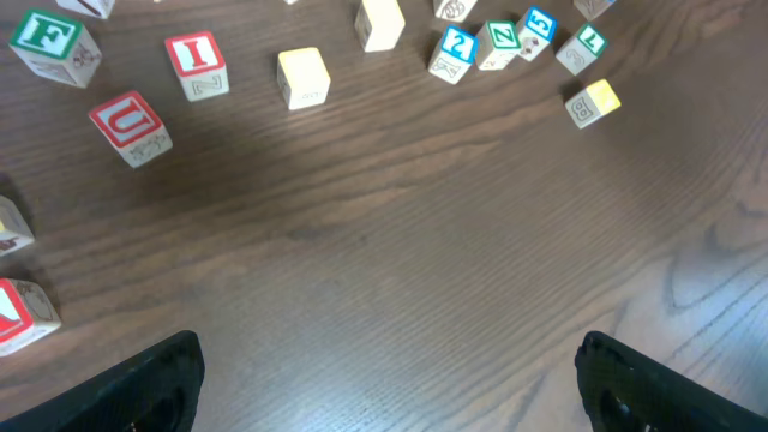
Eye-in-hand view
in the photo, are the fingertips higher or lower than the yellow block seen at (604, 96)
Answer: The fingertips are lower in the photo.
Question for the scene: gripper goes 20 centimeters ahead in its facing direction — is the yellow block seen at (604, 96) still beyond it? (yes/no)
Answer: Yes
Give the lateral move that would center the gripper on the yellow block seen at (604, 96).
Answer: 0.20 meters to the right to line up with the yellow block seen at (604, 96).
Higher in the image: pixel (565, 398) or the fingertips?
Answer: The fingertips are higher in the image.
